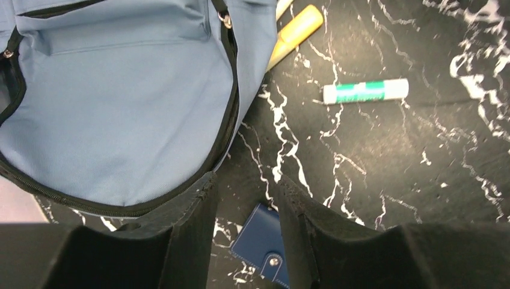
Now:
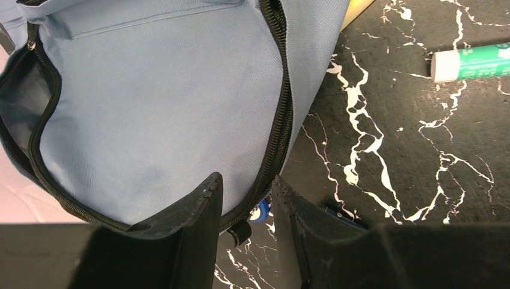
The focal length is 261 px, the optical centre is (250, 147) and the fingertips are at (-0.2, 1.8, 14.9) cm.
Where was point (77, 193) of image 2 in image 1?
[37, 177]
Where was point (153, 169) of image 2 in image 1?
[116, 158]
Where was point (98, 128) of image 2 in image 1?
[63, 128]
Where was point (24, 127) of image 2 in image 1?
out of view
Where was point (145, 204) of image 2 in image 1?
[107, 184]
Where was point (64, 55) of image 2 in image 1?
[37, 67]
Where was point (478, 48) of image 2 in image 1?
[345, 84]
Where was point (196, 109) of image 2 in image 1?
[162, 111]
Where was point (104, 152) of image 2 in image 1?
[67, 146]
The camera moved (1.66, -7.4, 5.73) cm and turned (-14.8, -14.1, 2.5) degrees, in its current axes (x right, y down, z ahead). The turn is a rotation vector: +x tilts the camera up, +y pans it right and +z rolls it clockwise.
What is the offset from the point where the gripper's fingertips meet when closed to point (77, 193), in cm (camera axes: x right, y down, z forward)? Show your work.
In image 1: (37, 177)
Lens distortion: small
Without the rotation = (37, 177) rotated by (14.8, 14.1, -2.5) degrees = (128, 116)
Disparity in y = 116 − 193 = -77 px
Pixels from centre = 116 − 147 = -31 px
Depth = (focal length × move down − pixels from centre × move ahead) / disparity = (261 × (-7.4) − (-31) × 5.73) / (-77) = (-1931.4 − (-177.63)) / (-77) = -1753.77 / (-77) = 22.8 cm
Right of the camera ≈ -15.3 cm
Down from the camera ≈ 4.1 cm
From the fingertips = (right, down, depth) − fingertips = (-15.3, 4.1, 22.8) − (-0.2, 1.8, 14.9) = (-15.1, 2.3, 7.9) cm
Would the fingertips close on that exact spot? no
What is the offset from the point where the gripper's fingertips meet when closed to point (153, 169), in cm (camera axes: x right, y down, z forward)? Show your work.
In image 1: (116, 158)
Lens distortion: small
Without the rotation = (116, 158) rotated by (14.8, 14.1, -2.5) degrees = (187, 96)
Disparity in y = 96 − 169 = -73 px
Pixels from centre = 96 − 147 = -51 px
Depth = (focal length × move down − pixels from centre × move ahead) / disparity = (261 × (-7.4) − (-51) × 5.73) / (-73) = (-1931.4 − (-292.23)) / (-73) = -1639.17 / (-73) = 22.5 cm
Right of the camera = (x − centre x) × depth / focal length = (153 − 250) × 22.5 / 261 = -8.4 cm
Down from the camera = (y − centre y) × depth / focal length = (169 − 147) × 22.5 / 261 = 1.9 cm
From the fingertips = (right, down, depth) − fingertips = (-8.4, 1.9, 22.5) − (-0.2, 1.8, 14.9) = (-8.2, 0.1, 7.6) cm
Would the fingertips close on that exact spot? no
